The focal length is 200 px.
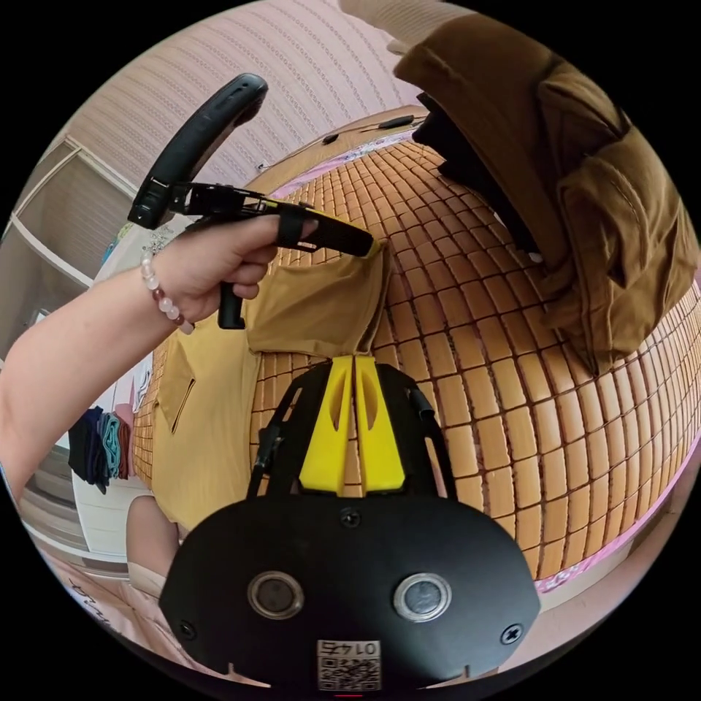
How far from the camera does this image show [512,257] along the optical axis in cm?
17.1

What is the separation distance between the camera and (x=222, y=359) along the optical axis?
1.117 ft

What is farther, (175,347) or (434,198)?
(175,347)

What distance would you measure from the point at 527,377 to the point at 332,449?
172 millimetres

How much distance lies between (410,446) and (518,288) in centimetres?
20.2

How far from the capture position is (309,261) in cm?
31.9

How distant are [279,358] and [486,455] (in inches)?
10.14

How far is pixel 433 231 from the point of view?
0.757 ft

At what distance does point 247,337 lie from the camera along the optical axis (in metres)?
0.319

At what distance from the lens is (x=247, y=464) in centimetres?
22.7

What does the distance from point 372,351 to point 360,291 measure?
83mm

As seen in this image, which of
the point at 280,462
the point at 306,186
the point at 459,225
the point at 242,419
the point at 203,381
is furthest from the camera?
the point at 306,186

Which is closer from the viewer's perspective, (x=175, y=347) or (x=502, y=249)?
(x=502, y=249)

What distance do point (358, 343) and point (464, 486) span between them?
0.556 feet

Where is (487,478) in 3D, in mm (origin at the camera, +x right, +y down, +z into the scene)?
(109, 97, 126)

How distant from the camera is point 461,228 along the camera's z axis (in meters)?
0.213

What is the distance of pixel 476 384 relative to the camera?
15.6 centimetres

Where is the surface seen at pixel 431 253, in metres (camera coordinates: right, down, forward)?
(0.097, -0.126, 0.219)

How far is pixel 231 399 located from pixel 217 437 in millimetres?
68

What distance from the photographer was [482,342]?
0.165 metres

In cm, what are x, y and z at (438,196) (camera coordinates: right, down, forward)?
(13.9, -26.0, 25.2)

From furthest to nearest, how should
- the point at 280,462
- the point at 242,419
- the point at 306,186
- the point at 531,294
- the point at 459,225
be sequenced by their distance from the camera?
the point at 306,186
the point at 242,419
the point at 459,225
the point at 531,294
the point at 280,462

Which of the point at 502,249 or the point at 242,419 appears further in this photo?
the point at 242,419
